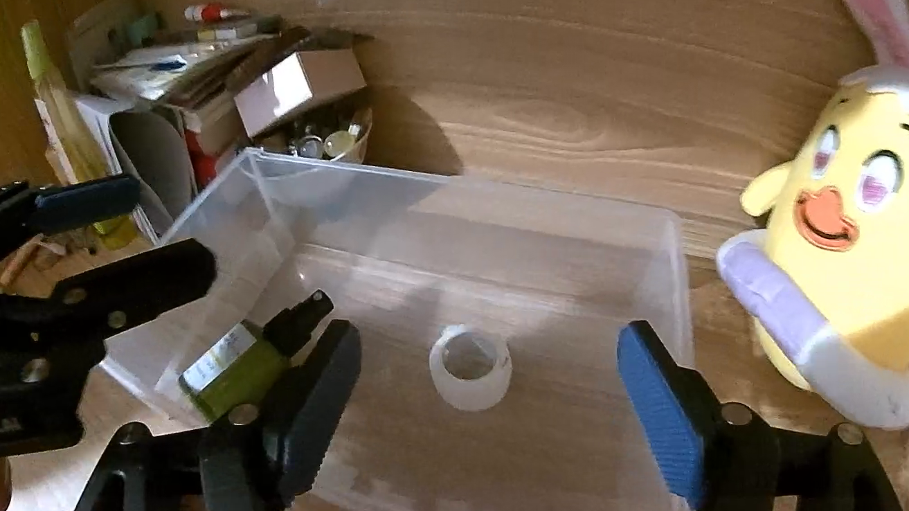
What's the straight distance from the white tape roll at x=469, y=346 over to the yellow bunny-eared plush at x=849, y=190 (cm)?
About 20 centimetres.

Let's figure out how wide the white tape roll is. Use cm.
About 4 centimetres, judging by the image.

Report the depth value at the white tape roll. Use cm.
Estimated at 20 centimetres.

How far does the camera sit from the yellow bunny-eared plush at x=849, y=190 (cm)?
Close to 14 centimetres.

